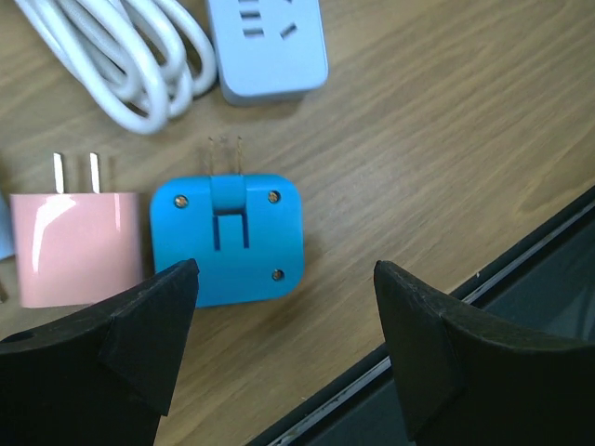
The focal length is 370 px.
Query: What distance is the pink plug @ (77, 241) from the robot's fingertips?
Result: 0.079 meters.
